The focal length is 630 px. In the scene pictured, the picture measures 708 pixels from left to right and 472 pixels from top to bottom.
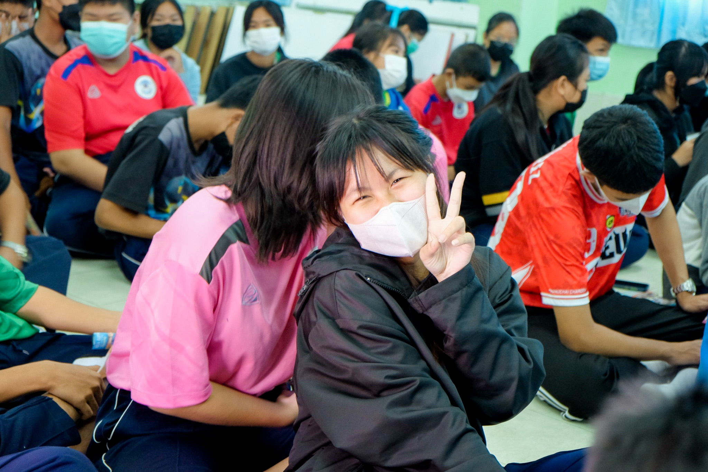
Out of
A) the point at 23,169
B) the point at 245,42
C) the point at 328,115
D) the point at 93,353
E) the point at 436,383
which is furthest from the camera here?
the point at 245,42

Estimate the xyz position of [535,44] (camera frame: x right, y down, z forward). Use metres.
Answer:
(1.66, -1.75, 5.73)

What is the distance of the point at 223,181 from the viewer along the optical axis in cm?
118

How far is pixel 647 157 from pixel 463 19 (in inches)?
189

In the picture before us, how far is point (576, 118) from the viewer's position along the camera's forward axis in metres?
5.54

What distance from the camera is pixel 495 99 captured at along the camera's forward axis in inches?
102

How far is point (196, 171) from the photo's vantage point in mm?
2145

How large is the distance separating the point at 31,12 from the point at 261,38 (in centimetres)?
120

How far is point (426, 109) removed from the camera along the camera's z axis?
366cm

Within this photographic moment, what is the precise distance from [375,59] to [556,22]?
10.5 feet

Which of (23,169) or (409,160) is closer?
(409,160)

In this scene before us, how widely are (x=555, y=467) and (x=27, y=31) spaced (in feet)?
9.66

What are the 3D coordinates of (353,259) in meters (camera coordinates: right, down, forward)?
(0.00, 0.04, 0.95)

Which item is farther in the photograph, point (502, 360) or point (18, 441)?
point (18, 441)

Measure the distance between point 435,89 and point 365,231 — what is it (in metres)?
2.86

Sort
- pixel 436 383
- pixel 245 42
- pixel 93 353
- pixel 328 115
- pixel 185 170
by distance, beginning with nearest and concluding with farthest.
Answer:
pixel 436 383
pixel 328 115
pixel 93 353
pixel 185 170
pixel 245 42

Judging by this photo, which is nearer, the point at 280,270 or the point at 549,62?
the point at 280,270

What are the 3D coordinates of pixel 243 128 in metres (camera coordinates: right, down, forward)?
(-0.20, -0.20, 1.14)

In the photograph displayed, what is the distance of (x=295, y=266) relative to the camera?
1.22 meters

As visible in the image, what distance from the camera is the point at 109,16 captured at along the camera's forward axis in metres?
2.66

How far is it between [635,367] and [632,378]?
7 cm

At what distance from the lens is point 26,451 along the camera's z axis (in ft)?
3.20

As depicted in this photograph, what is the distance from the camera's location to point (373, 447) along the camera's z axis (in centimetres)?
83
